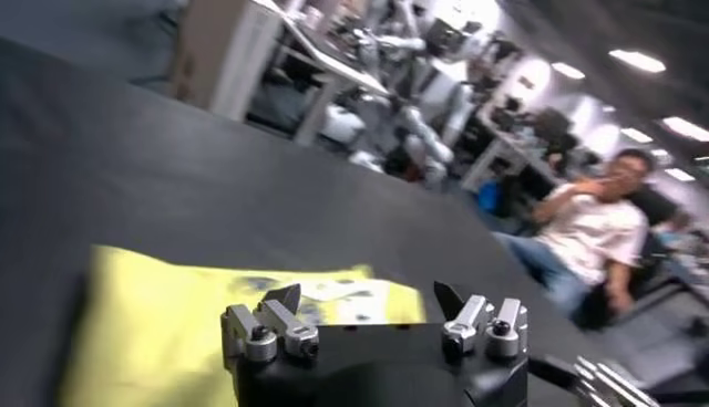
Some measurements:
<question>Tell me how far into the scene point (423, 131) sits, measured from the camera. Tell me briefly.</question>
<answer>Maybe 1829 millimeters.</answer>
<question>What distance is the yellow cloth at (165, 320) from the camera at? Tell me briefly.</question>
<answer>246 millimeters, roughly.</answer>
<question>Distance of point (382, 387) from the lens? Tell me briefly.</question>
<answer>Estimated at 130 millimeters.</answer>
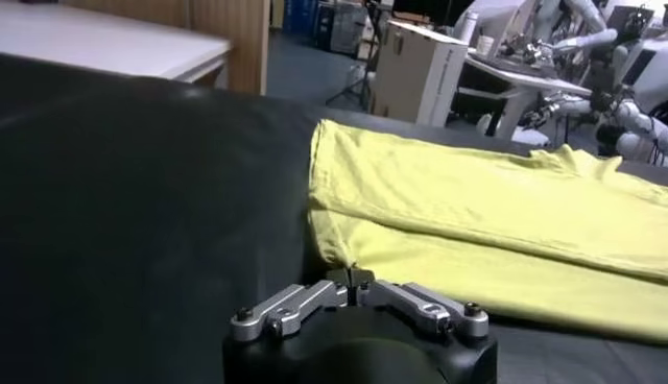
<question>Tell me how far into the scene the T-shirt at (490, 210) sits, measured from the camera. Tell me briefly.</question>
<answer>Maybe 361 millimeters.</answer>
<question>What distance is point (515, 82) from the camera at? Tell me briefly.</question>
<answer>1286 millimeters, roughly.</answer>
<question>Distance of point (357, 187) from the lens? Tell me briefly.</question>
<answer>Estimated at 358 millimeters.</answer>
